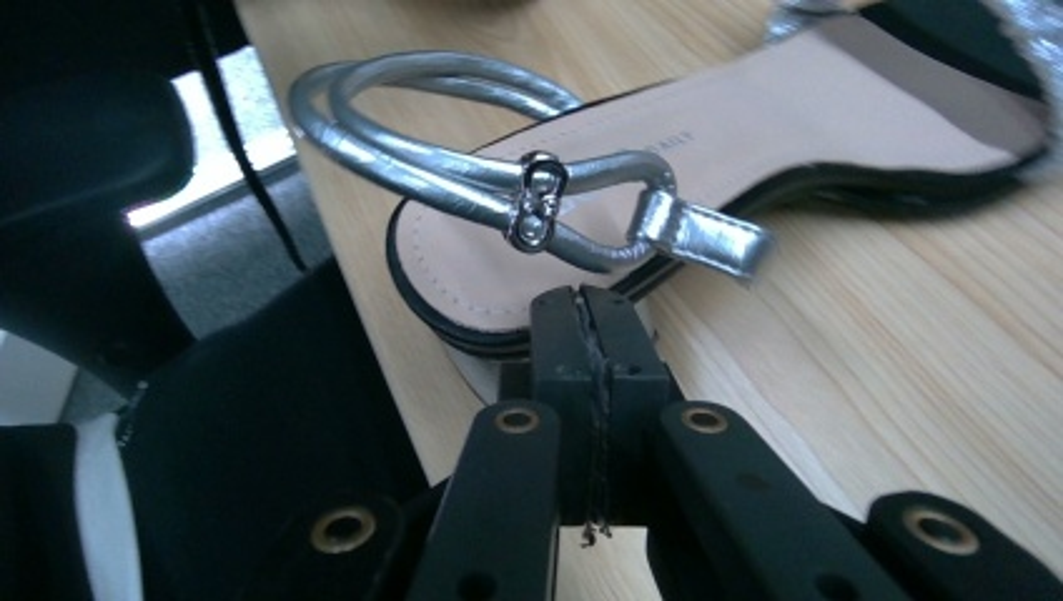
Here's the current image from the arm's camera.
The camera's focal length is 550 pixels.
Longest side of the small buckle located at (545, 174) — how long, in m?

0.016 m

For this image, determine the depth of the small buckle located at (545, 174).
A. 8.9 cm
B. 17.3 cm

A.

